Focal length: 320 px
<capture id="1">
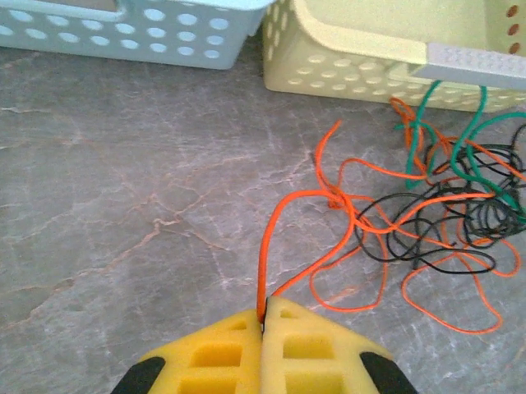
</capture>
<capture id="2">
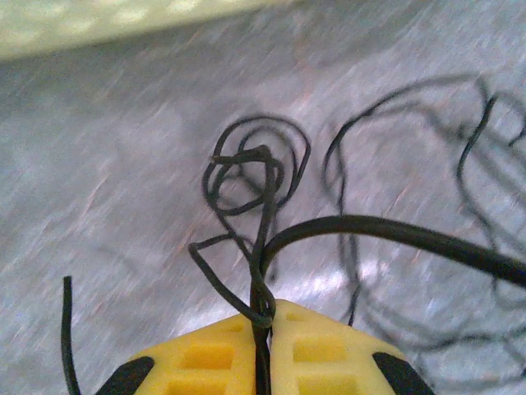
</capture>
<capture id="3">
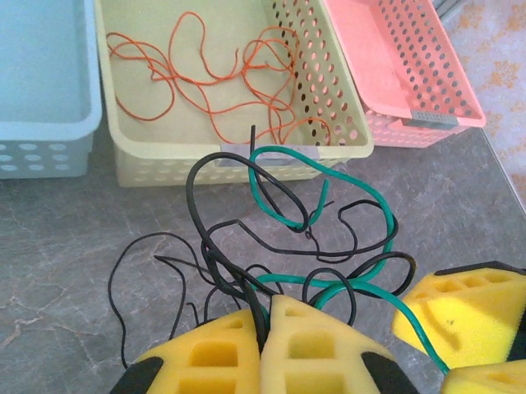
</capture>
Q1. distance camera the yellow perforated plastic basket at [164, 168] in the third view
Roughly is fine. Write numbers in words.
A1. Two hundred thirty-one millimetres

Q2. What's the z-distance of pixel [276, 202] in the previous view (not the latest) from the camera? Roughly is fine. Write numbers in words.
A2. One hundred twenty-four millimetres

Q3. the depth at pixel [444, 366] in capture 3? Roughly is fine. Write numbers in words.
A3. One hundred forty-six millimetres

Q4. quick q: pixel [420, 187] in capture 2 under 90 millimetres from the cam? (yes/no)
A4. No

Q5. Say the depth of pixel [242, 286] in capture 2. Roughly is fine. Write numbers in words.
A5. One hundred twenty-nine millimetres

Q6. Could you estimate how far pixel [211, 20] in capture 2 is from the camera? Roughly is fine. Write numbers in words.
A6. One hundred eight millimetres

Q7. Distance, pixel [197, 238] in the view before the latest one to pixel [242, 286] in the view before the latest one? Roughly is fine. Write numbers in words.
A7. Twenty-seven millimetres

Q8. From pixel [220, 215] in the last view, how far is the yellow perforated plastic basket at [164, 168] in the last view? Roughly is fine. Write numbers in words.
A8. Seventy-two millimetres

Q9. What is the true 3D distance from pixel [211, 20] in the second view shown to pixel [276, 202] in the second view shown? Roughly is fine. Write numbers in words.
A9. Sixty-eight millimetres

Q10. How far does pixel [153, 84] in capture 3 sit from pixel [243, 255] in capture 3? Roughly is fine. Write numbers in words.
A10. One hundred seventy-seven millimetres

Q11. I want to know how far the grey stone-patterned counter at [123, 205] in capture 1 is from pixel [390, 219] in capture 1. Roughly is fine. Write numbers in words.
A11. One hundred seventy-seven millimetres

